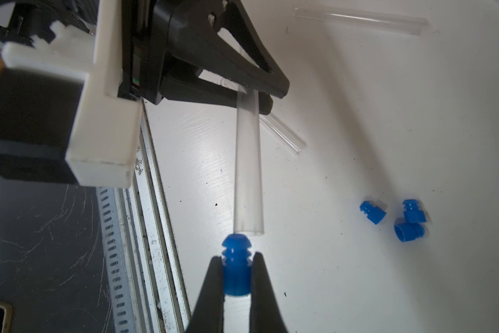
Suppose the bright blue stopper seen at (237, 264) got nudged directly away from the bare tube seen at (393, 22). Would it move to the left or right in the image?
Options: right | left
left
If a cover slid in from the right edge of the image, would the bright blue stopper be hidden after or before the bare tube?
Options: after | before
after
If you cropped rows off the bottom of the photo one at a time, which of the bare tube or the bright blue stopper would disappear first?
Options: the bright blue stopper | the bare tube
the bright blue stopper
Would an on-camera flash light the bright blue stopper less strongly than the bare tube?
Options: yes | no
no
